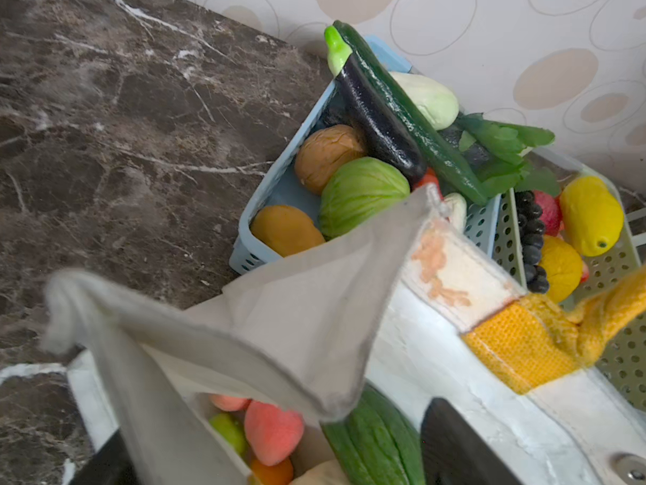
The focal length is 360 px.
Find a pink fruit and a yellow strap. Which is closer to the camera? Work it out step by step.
Pink fruit: at (274, 428), depth ≈ 23.8 cm
Yellow strap: at (535, 341), depth ≈ 15.5 cm
Depths: 15.5 < 23.8
Closer to the camera: yellow strap
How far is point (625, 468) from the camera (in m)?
0.167
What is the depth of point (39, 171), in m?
0.297
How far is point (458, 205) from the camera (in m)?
0.371
